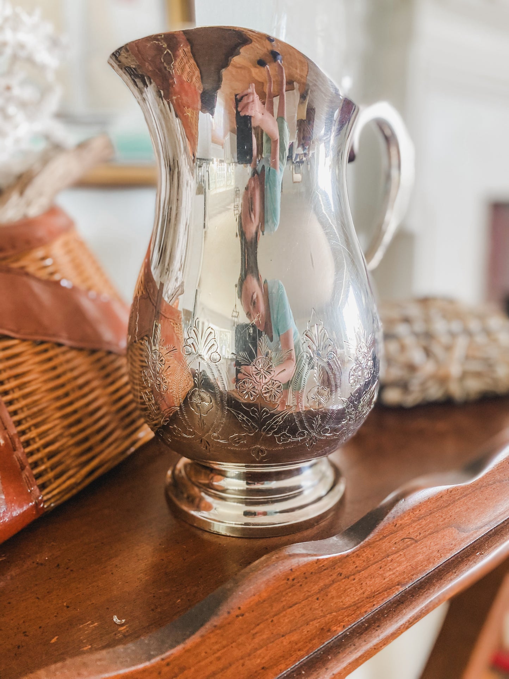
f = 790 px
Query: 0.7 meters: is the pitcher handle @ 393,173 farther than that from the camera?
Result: No.
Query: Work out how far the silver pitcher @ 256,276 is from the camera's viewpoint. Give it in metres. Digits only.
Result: 0.32
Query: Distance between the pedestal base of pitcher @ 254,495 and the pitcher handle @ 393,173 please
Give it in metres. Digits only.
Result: 0.18
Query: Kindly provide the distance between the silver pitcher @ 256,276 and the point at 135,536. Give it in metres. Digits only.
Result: 0.13
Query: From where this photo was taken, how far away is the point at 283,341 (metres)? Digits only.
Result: 0.32
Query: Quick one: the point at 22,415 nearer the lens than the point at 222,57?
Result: No.
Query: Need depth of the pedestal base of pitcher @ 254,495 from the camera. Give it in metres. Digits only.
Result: 0.35
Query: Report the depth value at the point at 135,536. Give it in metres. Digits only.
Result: 0.35
